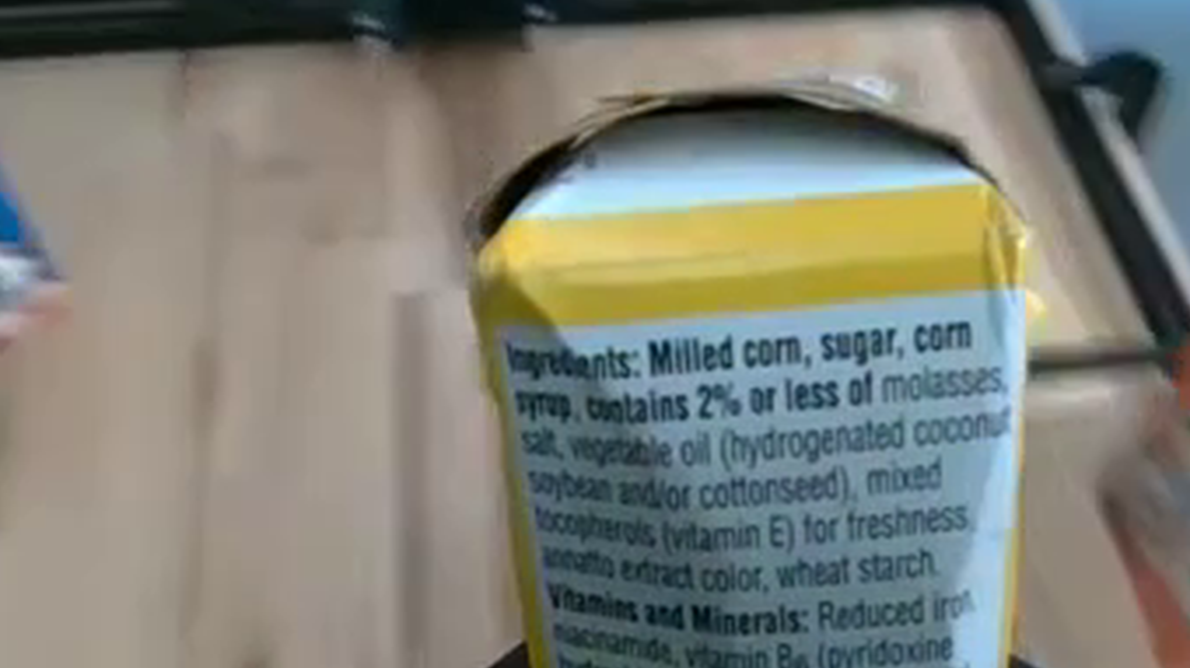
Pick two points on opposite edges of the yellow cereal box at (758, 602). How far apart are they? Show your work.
Real span: about 3.6 cm
Edge pixels: (522, 604), (1008, 600)
Apparent span = sqrt((1008 - 522)^2 + (604 - 600)^2) = 486 px
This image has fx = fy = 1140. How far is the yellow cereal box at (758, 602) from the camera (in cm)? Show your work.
Depth = focal length * real span / apparent span = 1140 * 3.6 / 486 = 8.4 cm
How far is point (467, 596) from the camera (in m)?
0.52
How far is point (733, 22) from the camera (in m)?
0.76
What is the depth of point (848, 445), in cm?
7.6
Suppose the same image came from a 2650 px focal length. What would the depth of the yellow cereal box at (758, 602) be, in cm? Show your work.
Depth = focal length * real span / apparent span = 2650 * 3.6 / 486 = 19.6 cm
